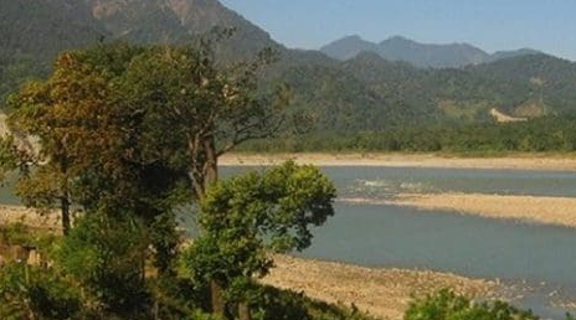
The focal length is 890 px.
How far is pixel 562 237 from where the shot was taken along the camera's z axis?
164ft

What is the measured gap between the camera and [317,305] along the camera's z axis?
27.1 m

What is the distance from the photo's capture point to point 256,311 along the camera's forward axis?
21.1m

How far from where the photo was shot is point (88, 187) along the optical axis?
72.8ft

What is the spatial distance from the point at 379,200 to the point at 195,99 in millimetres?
49435

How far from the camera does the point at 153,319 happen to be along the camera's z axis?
67.7 feet

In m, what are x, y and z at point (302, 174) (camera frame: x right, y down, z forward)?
(0.30, 0.30, 19.10)

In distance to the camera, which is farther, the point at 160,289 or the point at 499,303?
the point at 160,289

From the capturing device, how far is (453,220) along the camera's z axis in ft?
191

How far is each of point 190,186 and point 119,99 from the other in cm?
313

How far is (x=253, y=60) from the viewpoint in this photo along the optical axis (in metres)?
22.9

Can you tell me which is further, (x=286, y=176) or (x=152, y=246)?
(x=152, y=246)

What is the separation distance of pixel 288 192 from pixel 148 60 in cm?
585

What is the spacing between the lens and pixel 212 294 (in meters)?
20.8

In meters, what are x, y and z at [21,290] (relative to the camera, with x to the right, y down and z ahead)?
(-5.57, 2.74, 18.56)

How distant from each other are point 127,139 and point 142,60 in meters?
2.16

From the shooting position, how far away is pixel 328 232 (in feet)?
176

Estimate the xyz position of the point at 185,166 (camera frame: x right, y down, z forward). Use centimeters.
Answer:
(-267, 18, 2320)

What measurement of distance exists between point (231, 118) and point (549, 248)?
27.8 metres

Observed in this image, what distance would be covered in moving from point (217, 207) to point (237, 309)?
9.53ft

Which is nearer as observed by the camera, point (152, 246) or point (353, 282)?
point (152, 246)

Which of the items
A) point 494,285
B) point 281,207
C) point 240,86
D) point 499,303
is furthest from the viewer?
point 494,285

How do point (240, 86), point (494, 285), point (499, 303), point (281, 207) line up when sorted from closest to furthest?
point (499, 303) < point (281, 207) < point (240, 86) < point (494, 285)
